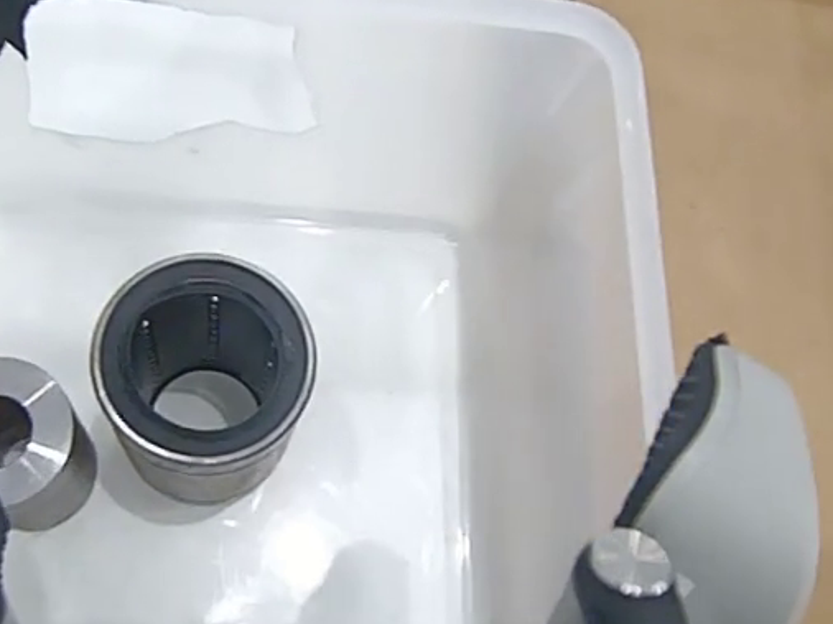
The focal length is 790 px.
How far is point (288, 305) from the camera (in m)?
0.187
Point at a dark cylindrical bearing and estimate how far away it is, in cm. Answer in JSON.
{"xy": [213, 331], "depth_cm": 21.0}
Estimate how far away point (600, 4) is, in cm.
31.2
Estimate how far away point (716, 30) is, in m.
0.316
